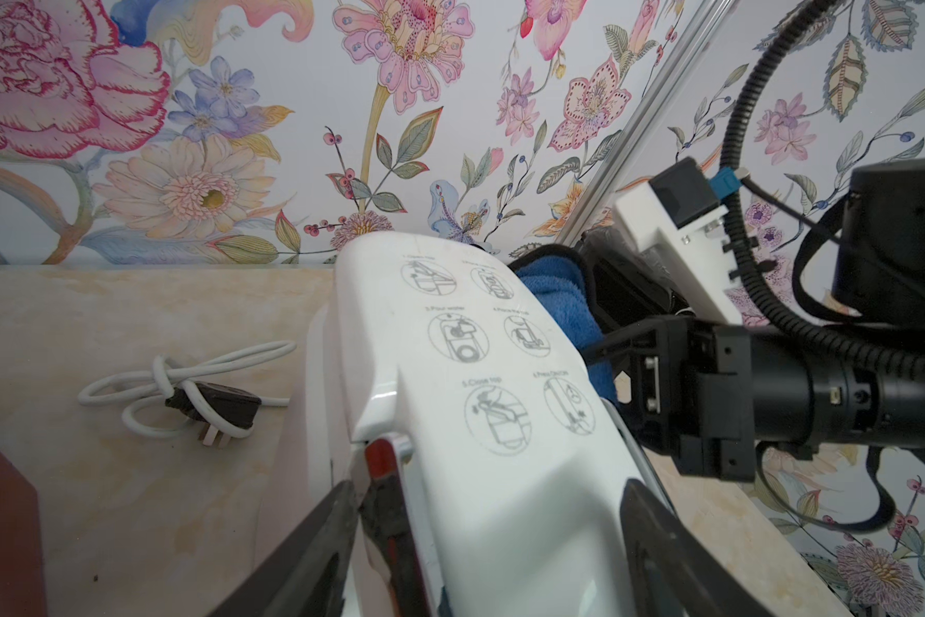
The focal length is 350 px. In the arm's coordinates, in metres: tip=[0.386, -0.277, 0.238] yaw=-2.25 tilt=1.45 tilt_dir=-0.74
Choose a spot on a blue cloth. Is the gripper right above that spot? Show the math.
Blue cloth: at (553, 276)
Going straight down, the gripper lands at: (491, 501)
Gap right in the image ~ 0.046 m
Gap up in the image ~ 0.152 m
Image right, in the arm's axes = (cos(yaw), sin(yaw)) = (cos(-2.25), sin(-2.25)) = (-0.628, -0.778)
Image up, in the arm's axes = (-sin(yaw), cos(yaw)) = (0.778, -0.628)
Move = gap right * image right + gap up * image up = 0.046 * (-0.628, -0.778) + 0.152 * (0.778, -0.628) = (0.089, -0.131) m
New position = tip + move = (0.386, -0.277) + (0.089, -0.131) = (0.475, -0.408) m
Distance to move = sqrt(0.089**2 + (-0.131)**2) = 0.158 m
Lined up (within 0.02 m)? 0.158 >= 0.02, so no
